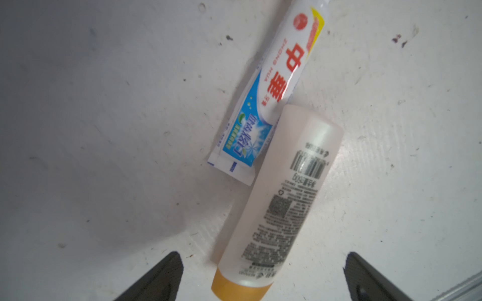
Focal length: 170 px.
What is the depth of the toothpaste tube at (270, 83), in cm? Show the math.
Real size ~ 2.2 cm
Edges: (253, 74), (291, 94)
Size in pixels = sqrt((291 - 253)**2 + (94 - 74)**2) = 43 px
Depth = focal length * real size / size in pixels = 170 * 2.2 / 43 = 8.7 cm
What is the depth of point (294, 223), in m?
0.099
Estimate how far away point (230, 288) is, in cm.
10.3
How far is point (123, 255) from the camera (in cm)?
11.1
